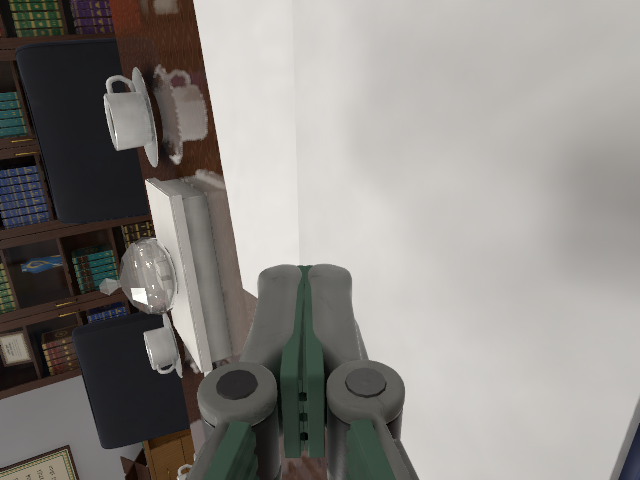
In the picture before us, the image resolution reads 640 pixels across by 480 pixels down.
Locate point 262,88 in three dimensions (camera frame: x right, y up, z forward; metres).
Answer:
(-0.040, 0.106, 0.362)

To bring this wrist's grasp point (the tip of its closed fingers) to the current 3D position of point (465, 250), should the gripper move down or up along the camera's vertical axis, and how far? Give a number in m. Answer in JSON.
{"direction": "up", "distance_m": 0.020}

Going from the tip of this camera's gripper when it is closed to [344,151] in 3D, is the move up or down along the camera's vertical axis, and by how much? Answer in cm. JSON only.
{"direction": "up", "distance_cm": 6.2}

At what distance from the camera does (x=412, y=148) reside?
18.1 cm

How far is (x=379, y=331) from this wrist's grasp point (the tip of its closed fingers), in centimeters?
10.4

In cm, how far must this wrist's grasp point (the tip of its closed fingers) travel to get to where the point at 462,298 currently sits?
6.6

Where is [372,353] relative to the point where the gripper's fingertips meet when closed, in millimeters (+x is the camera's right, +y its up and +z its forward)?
(28, -30, 109)

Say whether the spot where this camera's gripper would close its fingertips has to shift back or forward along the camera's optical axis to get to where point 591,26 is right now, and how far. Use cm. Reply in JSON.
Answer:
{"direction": "back", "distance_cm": 2.0}

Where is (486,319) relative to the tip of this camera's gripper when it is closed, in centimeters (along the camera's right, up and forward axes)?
(5.7, -0.2, 3.2)

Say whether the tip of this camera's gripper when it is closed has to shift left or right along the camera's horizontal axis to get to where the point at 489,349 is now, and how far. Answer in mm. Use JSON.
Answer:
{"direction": "right", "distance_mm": 59}

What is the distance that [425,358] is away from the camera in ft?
0.668

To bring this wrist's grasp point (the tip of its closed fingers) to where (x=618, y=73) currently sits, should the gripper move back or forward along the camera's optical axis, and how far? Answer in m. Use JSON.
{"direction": "back", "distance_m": 0.023}

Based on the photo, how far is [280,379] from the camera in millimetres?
103

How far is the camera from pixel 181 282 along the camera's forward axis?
0.606 meters

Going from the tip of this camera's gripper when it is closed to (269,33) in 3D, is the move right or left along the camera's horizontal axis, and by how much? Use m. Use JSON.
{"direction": "left", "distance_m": 0.029}

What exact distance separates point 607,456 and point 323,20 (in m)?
0.184

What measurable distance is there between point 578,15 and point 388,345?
0.150m

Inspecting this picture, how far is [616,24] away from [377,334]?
0.157 m

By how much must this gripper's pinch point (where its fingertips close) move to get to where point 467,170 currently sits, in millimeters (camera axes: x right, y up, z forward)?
(49, 45, 25)

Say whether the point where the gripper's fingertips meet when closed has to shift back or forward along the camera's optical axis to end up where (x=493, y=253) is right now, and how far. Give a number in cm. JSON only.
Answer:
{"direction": "forward", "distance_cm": 2.3}
